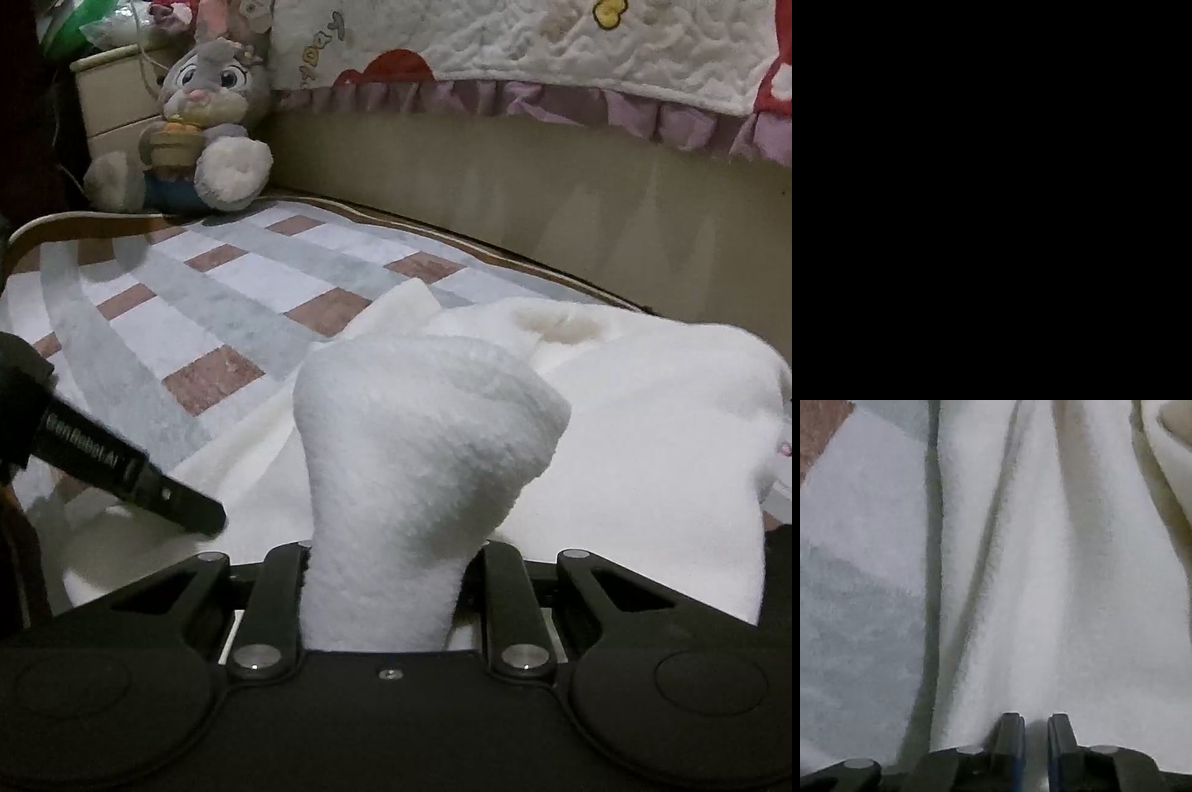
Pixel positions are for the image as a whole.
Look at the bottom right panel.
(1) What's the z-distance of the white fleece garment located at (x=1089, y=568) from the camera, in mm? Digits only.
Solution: 192
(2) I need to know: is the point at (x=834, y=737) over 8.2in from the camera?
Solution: nope
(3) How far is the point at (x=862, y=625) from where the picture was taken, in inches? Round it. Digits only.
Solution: 7
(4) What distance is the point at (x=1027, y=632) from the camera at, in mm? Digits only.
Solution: 173
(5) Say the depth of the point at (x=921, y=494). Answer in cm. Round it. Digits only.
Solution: 19
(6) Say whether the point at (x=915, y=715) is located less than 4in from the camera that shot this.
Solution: nope
